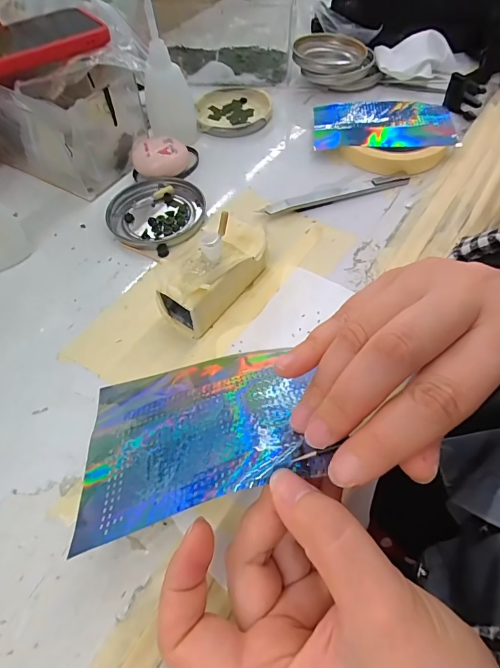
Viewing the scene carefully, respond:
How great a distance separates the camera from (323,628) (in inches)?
5.14

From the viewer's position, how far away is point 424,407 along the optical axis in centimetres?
12.7

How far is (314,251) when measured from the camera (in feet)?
0.959

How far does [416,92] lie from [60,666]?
1.804 feet

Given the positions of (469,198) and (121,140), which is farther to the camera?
(121,140)

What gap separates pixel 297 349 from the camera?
162 mm

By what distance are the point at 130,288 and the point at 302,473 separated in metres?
0.187

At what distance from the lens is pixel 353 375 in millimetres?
135

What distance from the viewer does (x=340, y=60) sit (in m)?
0.437

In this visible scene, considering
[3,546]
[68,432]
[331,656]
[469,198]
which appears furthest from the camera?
[469,198]

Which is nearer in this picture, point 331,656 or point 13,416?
point 331,656

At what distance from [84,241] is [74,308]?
69 millimetres

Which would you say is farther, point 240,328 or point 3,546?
point 240,328

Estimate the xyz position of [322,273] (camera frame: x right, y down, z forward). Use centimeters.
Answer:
(5.3, -4.4, 28.0)

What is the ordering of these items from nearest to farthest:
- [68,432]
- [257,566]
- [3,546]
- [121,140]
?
1. [257,566]
2. [3,546]
3. [68,432]
4. [121,140]

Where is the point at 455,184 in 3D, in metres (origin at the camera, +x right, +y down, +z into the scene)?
(0.167, -0.121, 0.313)

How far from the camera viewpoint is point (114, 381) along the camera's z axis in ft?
0.782

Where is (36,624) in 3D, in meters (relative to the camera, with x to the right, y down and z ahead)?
(-0.097, 0.131, 0.174)

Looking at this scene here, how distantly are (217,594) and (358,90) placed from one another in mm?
471

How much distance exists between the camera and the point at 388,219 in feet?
1.009

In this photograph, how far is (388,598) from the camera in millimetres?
119

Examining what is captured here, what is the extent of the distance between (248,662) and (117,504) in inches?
3.01
